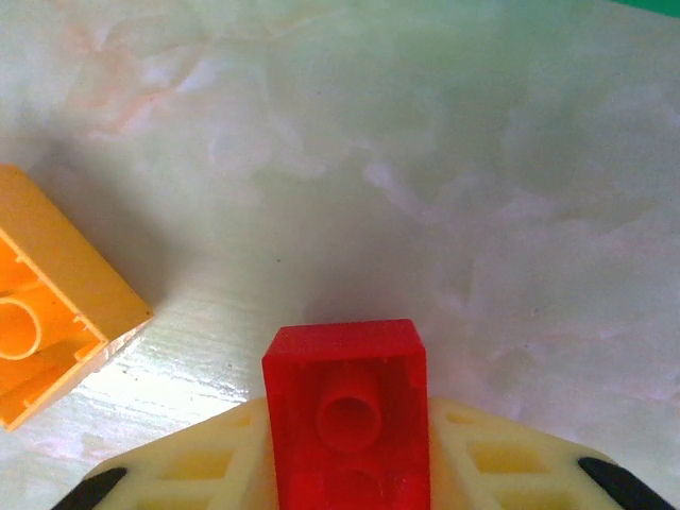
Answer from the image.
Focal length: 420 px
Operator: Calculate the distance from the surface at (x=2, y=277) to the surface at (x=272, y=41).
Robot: 7.7 cm
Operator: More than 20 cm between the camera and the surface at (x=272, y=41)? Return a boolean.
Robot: false
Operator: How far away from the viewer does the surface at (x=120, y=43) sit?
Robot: 9.6 cm
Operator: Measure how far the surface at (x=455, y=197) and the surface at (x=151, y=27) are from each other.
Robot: 8.1 cm
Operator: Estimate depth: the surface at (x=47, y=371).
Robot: 9.8 cm
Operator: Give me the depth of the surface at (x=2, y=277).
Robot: 8.6 cm
